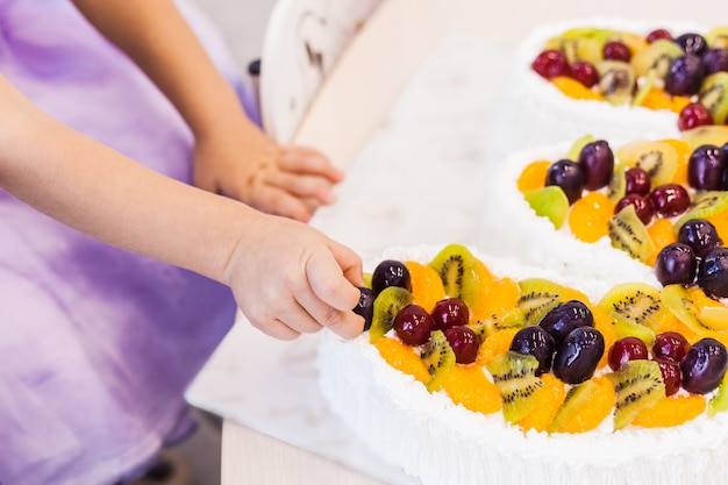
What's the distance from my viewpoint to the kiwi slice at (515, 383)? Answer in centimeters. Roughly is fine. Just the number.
67
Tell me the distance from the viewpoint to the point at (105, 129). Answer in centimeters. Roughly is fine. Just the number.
85
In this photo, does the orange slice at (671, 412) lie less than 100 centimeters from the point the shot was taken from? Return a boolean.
true
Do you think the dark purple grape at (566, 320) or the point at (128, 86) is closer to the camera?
dark purple grape at (566, 320)
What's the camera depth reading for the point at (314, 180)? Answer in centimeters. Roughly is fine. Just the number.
87
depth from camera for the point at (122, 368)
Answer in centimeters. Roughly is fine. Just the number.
79
